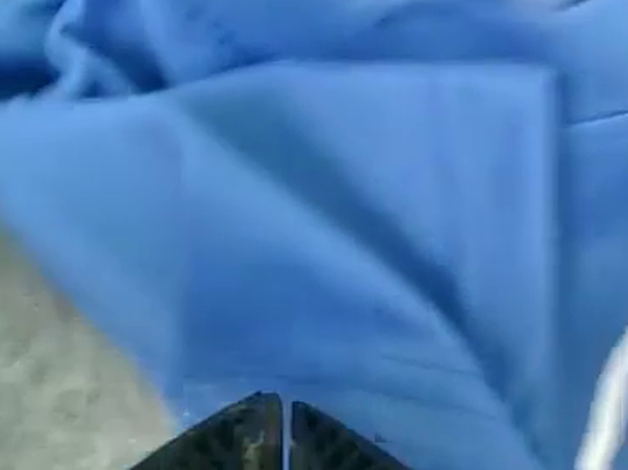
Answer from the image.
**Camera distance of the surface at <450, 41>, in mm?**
125 millimetres.

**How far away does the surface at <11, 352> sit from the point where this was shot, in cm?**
16.0 centimetres.

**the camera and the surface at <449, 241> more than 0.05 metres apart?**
Yep.

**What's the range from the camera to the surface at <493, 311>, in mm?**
138 millimetres.

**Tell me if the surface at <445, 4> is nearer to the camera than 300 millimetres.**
Yep.

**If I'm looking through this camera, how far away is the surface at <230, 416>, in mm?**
125 millimetres.

